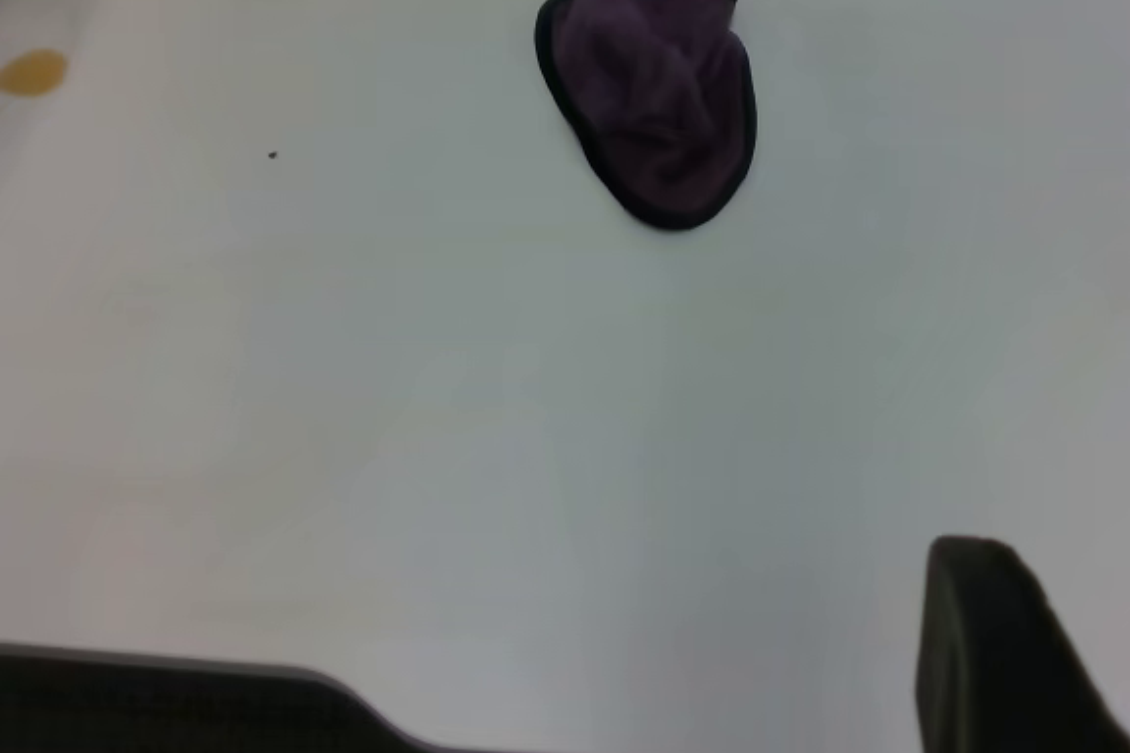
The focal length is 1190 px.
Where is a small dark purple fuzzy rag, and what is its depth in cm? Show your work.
Location: (638, 50)
Endpoints: (536, 42), (754, 131)
Size in pixels = sqrt((754 - 536)**2 + (131 - 42)**2) = 235 px
Actual size ~ 12.5 cm
Depth = focal length * actual size / size in pixels = 1190 * 12.5 / 235 = 63.3 cm
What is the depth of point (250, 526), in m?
0.487
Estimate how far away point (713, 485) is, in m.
0.509
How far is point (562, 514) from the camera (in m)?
0.498
